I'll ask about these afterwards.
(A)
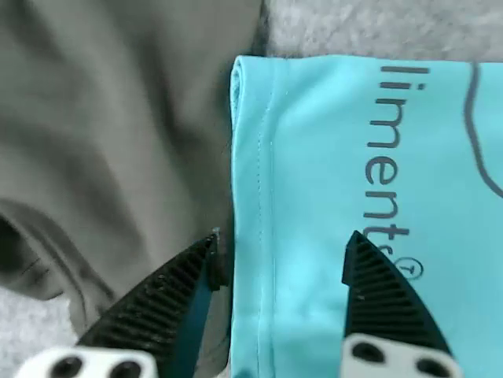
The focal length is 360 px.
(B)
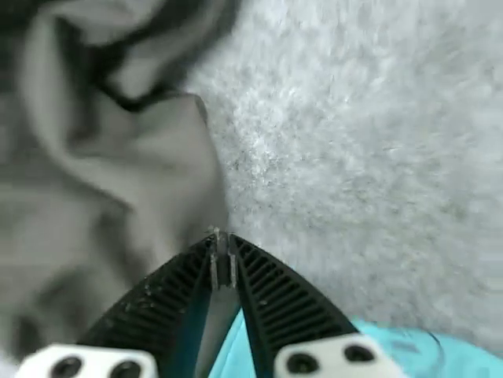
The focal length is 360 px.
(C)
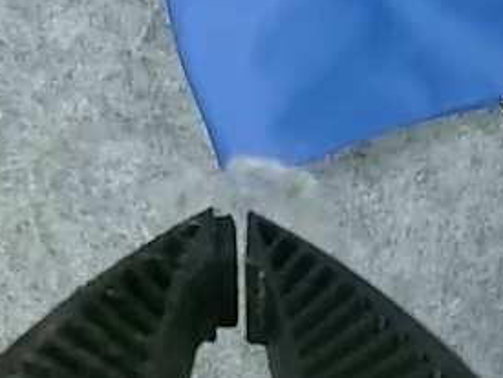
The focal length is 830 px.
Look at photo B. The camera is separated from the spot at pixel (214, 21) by 6 inches.
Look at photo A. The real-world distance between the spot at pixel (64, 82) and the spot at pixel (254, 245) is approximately 4 inches.
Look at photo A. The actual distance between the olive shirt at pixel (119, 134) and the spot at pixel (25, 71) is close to 2 inches.
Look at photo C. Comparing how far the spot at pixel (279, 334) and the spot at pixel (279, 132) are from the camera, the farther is the spot at pixel (279, 132).
